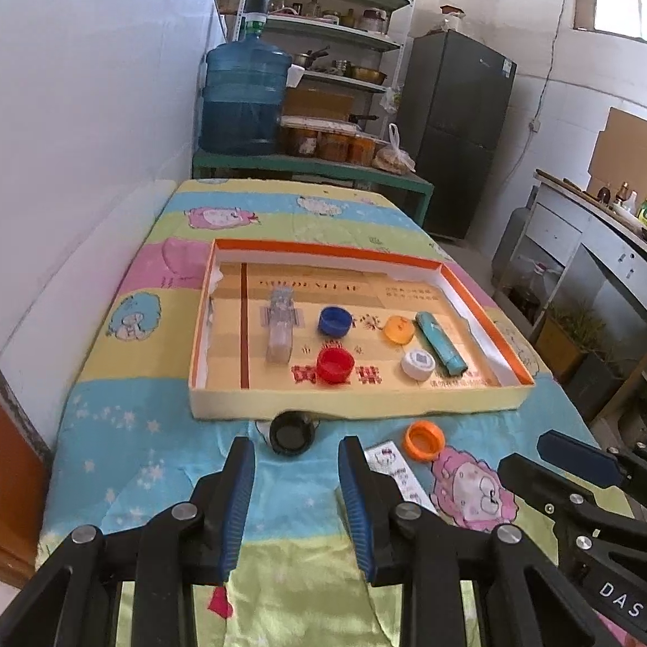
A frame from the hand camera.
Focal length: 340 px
Q: Suppose the red cap at pixel (334, 365) is centered in the frame; which way should the camera turn to center the teal tube at pixel (441, 342) instead, left or right?
A: right
Q: Making a two-panel strip of the black cap at pixel (290, 432) and the white cap at pixel (418, 365) arranged as they are in the photo, which panel goes on the left, the white cap at pixel (418, 365) or the black cap at pixel (290, 432)?
A: the black cap
Q: Someone behind the camera is looking at the teal tube at pixel (441, 342). Which way should they turn their head to see the black cap at pixel (290, 432), left or right?
A: left
